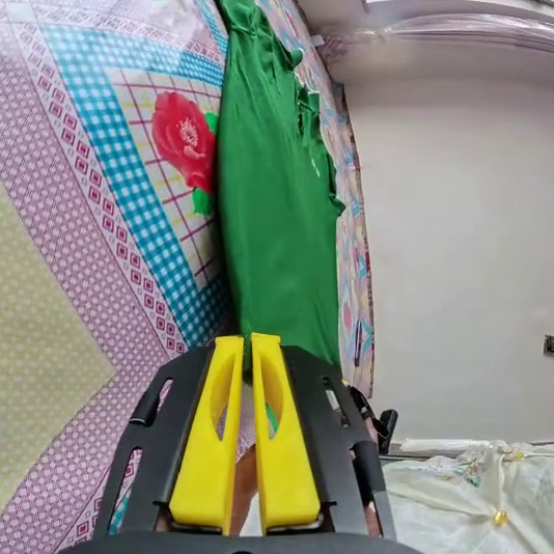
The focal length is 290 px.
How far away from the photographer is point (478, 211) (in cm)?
142.1

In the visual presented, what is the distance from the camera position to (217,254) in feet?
1.032

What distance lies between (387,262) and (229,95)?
137.2 cm

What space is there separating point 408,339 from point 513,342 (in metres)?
0.579

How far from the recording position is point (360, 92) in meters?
1.843

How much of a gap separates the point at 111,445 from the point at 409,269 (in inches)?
62.37

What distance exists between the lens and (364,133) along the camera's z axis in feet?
5.812

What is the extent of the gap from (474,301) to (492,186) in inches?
27.07

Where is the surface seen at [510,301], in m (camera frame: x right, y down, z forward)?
(1.223, 0.059, 1.261)

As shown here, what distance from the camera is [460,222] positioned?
1449mm

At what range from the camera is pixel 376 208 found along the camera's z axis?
5.392 ft

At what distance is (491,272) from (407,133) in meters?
0.963

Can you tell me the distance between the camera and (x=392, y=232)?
5.173 feet

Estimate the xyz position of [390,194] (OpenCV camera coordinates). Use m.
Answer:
(0.653, -0.493, 1.629)

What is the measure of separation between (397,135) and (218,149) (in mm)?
1762

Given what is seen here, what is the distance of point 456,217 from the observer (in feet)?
4.793

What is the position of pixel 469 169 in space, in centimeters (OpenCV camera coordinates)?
(111.4, -67.3, 148.1)

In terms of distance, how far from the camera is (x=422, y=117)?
1650 millimetres
